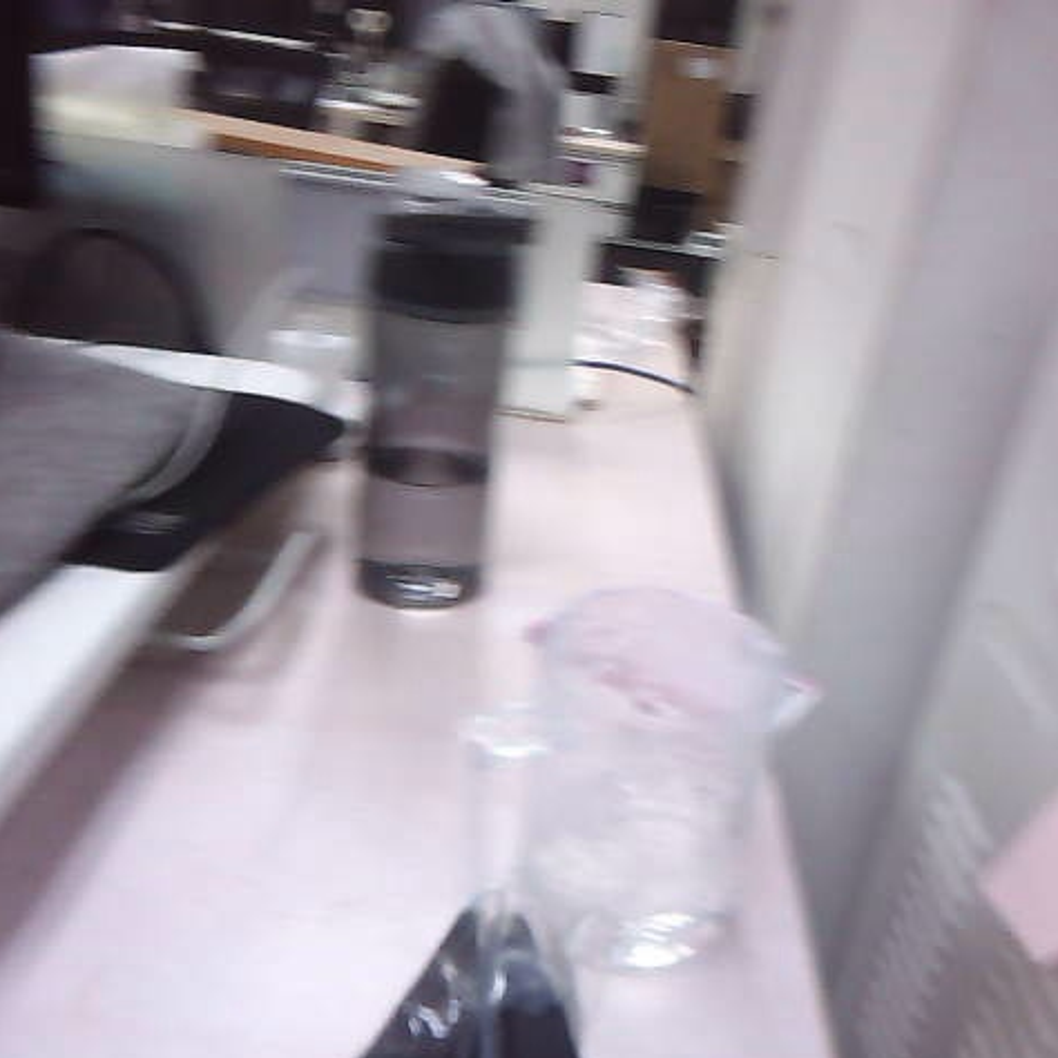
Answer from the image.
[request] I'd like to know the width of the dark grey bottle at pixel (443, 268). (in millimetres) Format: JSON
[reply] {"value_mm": 56}
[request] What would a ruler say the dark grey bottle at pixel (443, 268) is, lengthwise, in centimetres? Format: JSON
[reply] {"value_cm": 20.3}
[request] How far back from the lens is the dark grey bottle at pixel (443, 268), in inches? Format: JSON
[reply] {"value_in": 17.2}
